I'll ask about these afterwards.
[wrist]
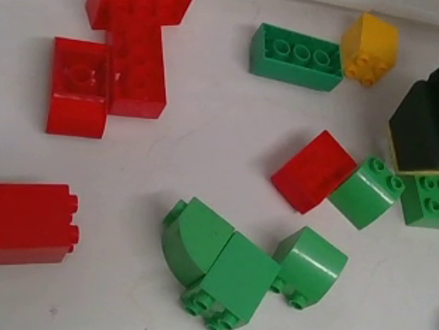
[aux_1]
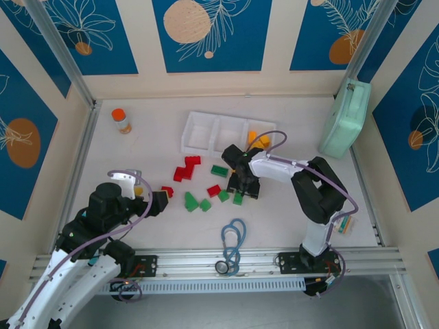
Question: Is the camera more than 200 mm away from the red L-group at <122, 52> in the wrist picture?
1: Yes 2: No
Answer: 1

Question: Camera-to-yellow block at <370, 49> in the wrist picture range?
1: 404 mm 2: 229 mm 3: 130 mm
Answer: 1

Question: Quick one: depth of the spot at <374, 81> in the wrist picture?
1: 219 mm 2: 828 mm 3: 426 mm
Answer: 3

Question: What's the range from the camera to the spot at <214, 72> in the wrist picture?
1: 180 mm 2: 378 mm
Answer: 2

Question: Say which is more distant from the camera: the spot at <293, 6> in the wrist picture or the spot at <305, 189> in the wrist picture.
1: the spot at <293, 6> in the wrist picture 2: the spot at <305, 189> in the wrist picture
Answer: 1

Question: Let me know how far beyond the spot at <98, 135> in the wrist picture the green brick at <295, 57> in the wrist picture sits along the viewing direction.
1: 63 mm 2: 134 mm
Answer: 1

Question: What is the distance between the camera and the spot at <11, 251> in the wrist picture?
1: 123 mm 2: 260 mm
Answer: 2

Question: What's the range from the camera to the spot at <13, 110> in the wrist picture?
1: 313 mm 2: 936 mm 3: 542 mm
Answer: 1

